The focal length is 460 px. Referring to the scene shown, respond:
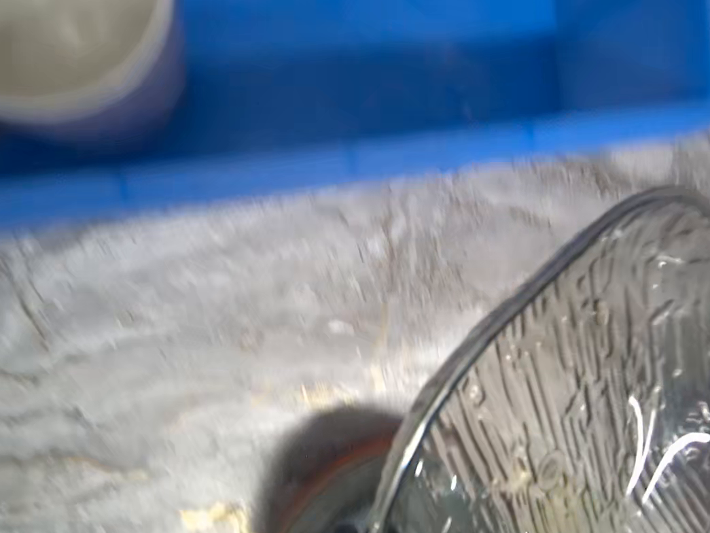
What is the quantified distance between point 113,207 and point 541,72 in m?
0.253

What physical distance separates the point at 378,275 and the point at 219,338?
0.308ft

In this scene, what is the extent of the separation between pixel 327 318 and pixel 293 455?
7.5 cm

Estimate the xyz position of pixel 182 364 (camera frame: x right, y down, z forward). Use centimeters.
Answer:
(-9.1, 4.9, 24.2)

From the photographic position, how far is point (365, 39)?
0.848ft

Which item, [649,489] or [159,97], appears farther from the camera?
[159,97]

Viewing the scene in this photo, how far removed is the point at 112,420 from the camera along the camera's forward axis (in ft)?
0.769

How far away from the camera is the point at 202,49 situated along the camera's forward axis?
0.787 feet

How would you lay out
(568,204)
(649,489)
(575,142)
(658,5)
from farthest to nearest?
(568,204), (658,5), (575,142), (649,489)

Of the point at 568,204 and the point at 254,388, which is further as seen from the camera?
the point at 568,204

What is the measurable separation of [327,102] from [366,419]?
169mm

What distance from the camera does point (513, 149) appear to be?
177 mm

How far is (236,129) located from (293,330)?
10.3 cm

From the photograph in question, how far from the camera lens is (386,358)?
0.879 ft

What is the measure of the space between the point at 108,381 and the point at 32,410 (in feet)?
0.118

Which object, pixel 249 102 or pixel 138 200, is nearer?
pixel 138 200

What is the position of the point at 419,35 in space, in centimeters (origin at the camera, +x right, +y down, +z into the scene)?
(3.7, -12.2, 26.5)

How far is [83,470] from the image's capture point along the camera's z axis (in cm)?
23.1

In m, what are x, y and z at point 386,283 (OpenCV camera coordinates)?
(0.019, 0.010, 0.268)

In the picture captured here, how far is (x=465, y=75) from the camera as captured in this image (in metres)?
0.272

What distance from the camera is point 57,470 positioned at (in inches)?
9.00

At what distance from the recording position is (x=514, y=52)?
27.9 centimetres

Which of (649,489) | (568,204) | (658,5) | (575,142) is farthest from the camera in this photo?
(568,204)
